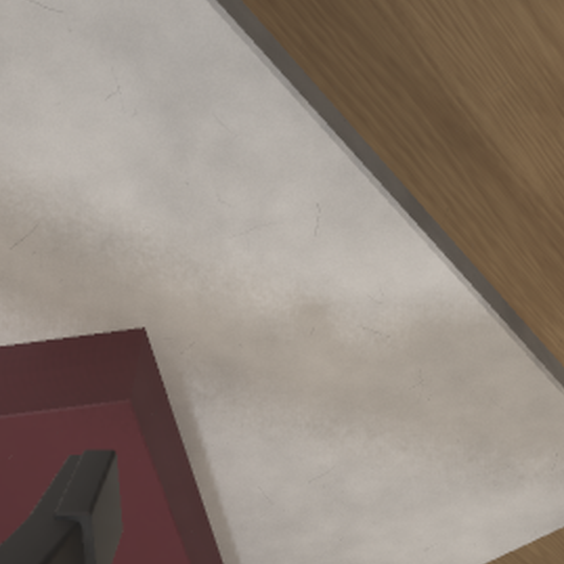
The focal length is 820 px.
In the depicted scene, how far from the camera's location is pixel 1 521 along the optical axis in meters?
0.36

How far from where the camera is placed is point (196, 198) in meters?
0.31

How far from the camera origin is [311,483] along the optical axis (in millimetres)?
410

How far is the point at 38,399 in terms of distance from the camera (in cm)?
32.3

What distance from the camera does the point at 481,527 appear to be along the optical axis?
0.43m

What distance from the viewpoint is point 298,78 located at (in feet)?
0.97

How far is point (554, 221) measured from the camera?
1092 millimetres

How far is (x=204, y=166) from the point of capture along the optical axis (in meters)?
0.30
